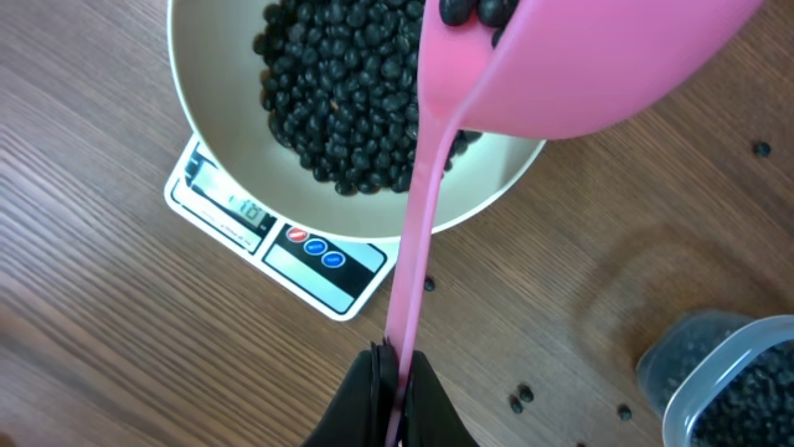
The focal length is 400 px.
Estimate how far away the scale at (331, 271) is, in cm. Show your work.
Actual size ≈ 15.2 cm
Edge pixels: (170, 177), (376, 287)
Size in the image = sqrt((376 - 170)^2 + (287 - 177)^2) = 234 px
Distance = focal length * actual size / size in the image = 400 * 15.2 / 234 = 26.0 cm
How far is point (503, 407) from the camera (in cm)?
30.5
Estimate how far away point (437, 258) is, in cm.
28.5
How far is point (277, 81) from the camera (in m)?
0.215
